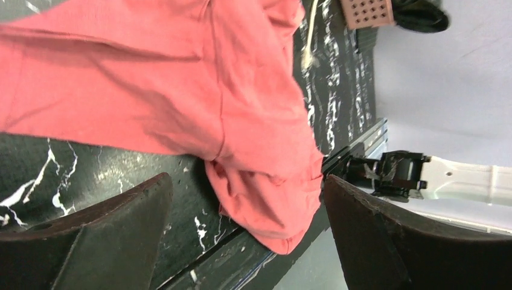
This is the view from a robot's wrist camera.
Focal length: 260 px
- Tell me whether the top red garment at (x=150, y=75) is left or right of the end effector.
- Left.
- What's the approach distance from the fingertips to the top red garment?
- 9.8 centimetres.
